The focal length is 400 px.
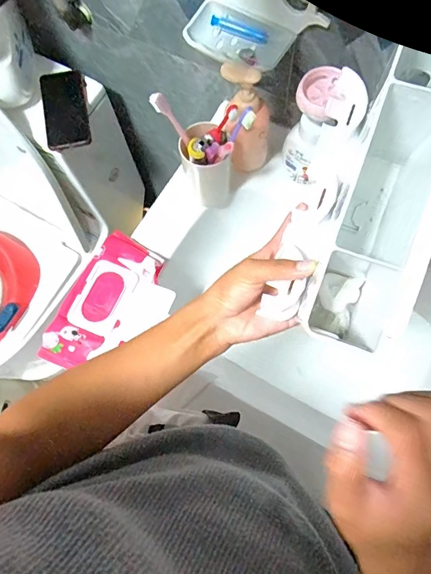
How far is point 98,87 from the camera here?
728 millimetres

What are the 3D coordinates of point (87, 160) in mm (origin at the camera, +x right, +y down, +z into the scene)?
(-261, -259, 825)

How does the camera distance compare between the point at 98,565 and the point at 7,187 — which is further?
the point at 7,187

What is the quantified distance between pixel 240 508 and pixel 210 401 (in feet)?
0.81

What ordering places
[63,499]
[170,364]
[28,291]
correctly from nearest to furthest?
1. [63,499]
2. [170,364]
3. [28,291]

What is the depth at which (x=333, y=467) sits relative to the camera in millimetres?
225

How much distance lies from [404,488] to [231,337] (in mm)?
184

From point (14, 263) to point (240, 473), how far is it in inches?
32.91

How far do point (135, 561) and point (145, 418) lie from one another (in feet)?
0.73

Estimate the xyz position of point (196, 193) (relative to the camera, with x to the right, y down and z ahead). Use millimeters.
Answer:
(-29, -143, 618)

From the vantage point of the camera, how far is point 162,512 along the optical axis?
0.27 metres

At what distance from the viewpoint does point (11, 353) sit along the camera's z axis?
0.94 m

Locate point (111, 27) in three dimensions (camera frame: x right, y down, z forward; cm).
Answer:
(-16.7, -41.7, 65.1)

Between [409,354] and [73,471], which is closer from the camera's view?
[73,471]

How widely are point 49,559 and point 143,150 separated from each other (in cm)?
84.5

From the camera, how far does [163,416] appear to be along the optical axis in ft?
1.40

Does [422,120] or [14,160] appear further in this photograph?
[14,160]

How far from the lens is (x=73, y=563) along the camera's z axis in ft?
0.60

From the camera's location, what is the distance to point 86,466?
31.0cm

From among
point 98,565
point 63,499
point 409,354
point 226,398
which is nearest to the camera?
point 98,565

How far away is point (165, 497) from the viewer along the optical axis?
0.914ft

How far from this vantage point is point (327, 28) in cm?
48.0

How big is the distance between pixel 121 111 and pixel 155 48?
19.9 centimetres
